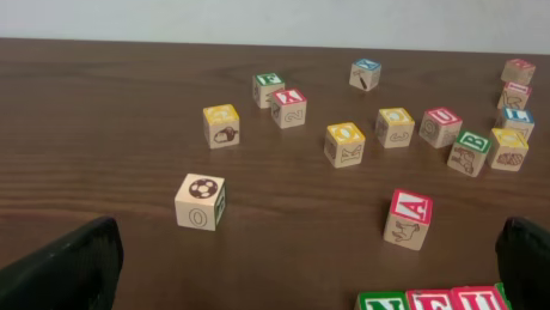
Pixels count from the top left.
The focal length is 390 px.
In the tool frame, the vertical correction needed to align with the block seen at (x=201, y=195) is 4.6 inches down.
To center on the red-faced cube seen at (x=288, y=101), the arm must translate left.
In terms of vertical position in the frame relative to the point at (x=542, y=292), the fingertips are further up.
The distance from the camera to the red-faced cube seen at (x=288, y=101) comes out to 16.4 inches.
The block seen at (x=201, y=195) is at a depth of 11.4 inches.
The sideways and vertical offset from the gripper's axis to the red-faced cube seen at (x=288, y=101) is 0.8 inches to the left and 4.3 inches down.
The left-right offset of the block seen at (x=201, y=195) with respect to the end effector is 3.1 inches to the left.
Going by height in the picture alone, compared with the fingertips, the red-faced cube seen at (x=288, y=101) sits higher.
